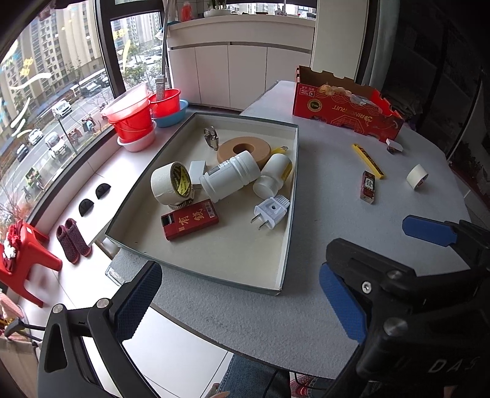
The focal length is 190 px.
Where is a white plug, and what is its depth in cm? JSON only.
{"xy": [271, 211], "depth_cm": 22.3}
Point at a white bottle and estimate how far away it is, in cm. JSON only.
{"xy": [274, 174], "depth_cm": 23.4}
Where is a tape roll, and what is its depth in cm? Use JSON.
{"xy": [170, 184], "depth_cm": 19.5}
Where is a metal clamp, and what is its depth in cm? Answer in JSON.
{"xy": [211, 136], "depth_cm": 29.1}
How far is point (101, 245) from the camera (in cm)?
65.6
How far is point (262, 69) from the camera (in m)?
1.005
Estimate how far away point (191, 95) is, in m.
1.411
